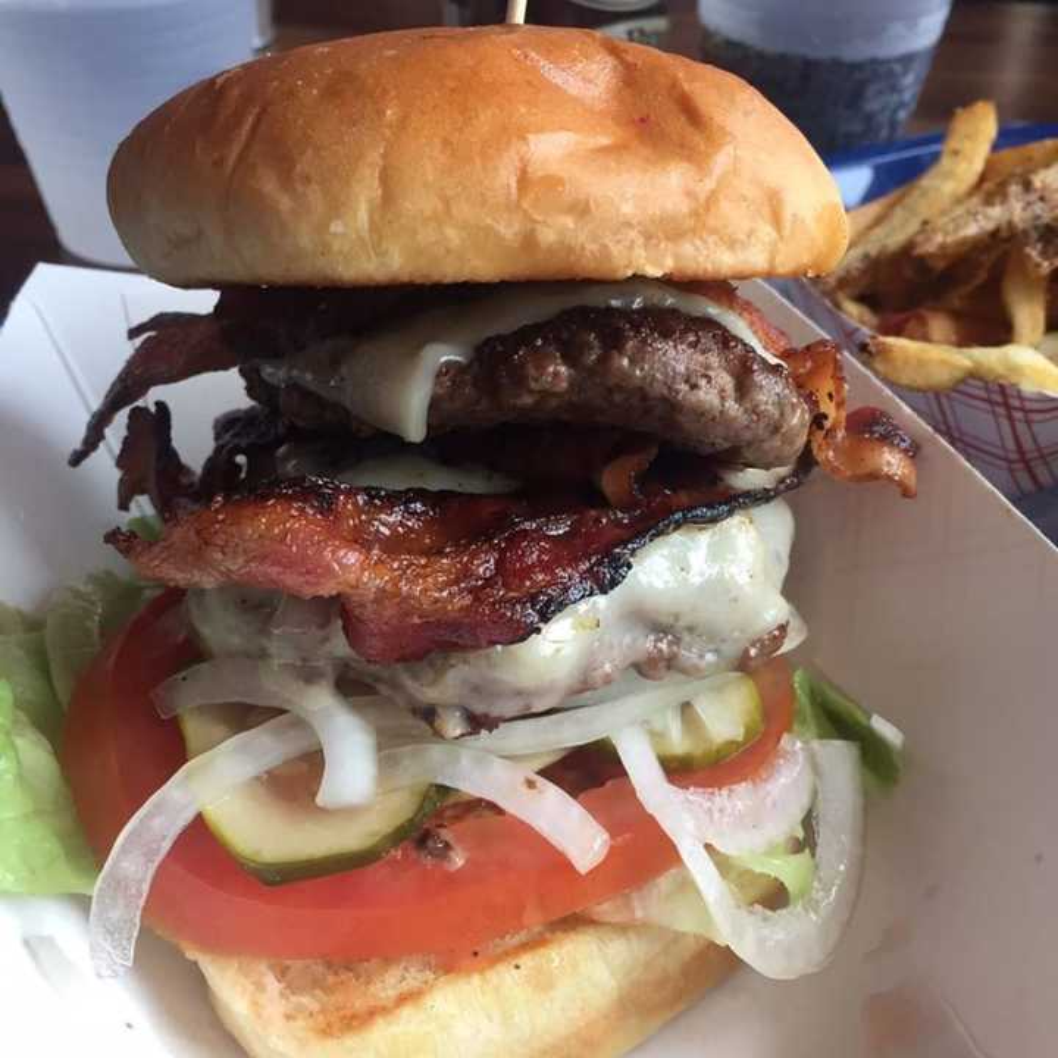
Camera distance of the cheese slice near (582, 639)? Reply in plain English. Answer: The camera is separated from the cheese slice near (582, 639) by 27.6 cm.
how big is the toasted top bun near (473, 168) lengthwise
Reply in plain English. Answer: The estimate for the length of the toasted top bun near (473, 168) is 10.2 cm.
Depth of the tomato slice near (373, 892) from the viewer? Reply in plain English. Answer: The range from the camera to the tomato slice near (373, 892) is 27.7 cm.
